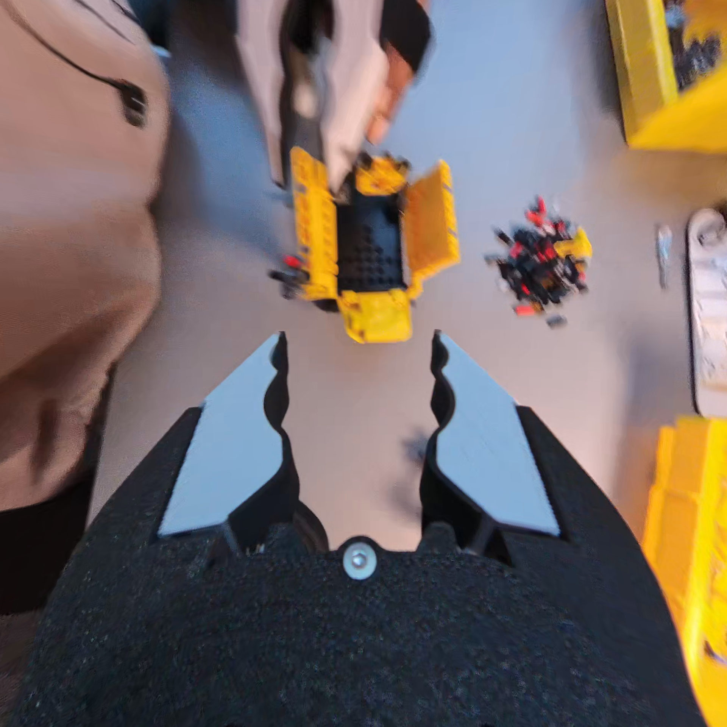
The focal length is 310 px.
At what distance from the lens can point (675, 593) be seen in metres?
0.23

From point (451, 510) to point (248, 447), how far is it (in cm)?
5.1

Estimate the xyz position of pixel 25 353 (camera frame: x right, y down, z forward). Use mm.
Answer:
(-181, -5, 163)

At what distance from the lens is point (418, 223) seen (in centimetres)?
22.6

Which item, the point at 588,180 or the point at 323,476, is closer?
the point at 323,476

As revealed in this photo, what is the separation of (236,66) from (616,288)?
0.40 meters

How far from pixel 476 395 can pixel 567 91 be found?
1.325 feet

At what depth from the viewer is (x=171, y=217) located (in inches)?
9.52

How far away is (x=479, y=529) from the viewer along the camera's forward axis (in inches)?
2.53

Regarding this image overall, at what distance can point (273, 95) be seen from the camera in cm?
15.8

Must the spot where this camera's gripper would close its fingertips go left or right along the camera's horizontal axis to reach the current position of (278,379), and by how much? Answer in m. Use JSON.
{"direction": "left", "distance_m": 0.029}

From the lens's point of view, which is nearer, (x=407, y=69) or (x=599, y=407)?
(x=407, y=69)

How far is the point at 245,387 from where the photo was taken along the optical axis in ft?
0.32

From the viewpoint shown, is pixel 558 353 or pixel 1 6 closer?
pixel 1 6

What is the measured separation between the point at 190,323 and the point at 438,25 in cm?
36.7

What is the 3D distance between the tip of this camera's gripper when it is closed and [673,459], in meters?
0.30

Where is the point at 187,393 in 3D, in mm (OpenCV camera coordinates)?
(-134, 23, 231)

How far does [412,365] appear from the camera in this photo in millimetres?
262

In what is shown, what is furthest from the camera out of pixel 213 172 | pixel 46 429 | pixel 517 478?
pixel 213 172

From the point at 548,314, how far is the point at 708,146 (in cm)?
26.9

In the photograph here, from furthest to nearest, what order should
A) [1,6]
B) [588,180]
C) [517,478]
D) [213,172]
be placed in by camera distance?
[588,180]
[213,172]
[1,6]
[517,478]

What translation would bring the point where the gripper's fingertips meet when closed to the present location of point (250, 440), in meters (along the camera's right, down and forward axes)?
(-0.029, 0.034, -0.074)

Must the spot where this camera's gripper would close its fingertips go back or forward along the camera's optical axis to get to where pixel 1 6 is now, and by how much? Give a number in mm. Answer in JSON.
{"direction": "back", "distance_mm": 25}

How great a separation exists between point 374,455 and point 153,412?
171mm

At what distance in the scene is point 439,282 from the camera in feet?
0.90

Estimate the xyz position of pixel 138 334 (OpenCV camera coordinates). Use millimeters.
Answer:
(-170, -22, 230)

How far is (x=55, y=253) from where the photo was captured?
15.6 centimetres
